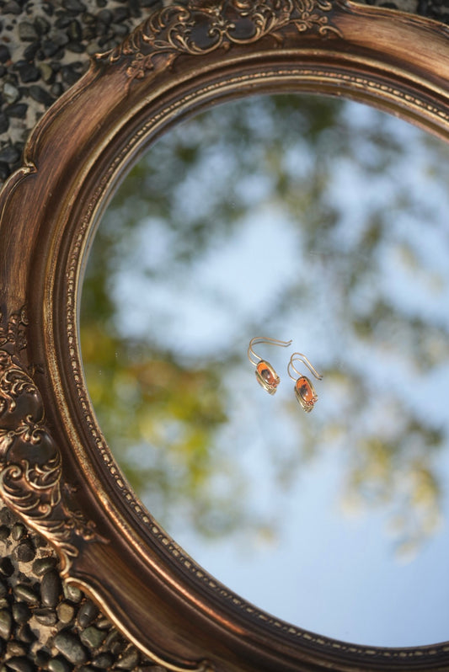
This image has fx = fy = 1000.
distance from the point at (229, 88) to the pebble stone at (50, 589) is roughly 9.9 inches
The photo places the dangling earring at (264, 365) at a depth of 17.8 inches.
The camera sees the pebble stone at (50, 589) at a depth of 17.0 inches.
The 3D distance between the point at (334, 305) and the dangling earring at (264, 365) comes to 1.9 inches.
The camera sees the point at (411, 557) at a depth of 17.1 inches.
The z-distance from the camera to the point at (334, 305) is 18.5 inches.
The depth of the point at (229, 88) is 19.4 inches.
